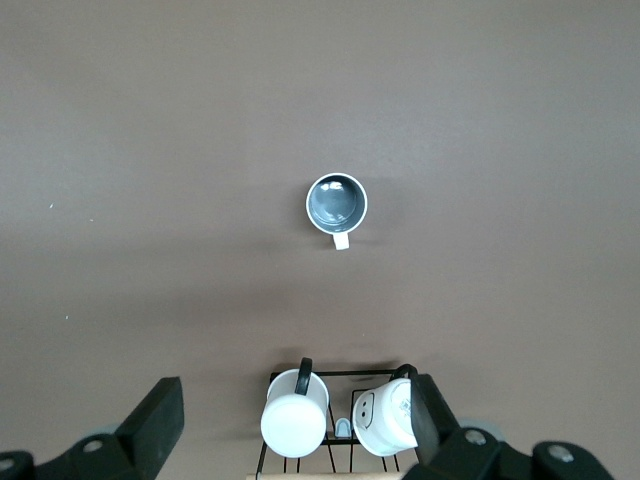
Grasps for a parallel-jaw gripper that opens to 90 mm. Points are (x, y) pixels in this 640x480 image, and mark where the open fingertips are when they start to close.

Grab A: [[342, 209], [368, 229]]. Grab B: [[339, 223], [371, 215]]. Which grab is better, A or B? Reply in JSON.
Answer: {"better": "A", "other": "slips"}

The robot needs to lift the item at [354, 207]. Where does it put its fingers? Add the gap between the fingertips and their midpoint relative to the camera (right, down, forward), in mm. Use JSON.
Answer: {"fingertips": [[327, 243], [372, 209]], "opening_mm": 82, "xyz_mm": [40, -21, 562]}

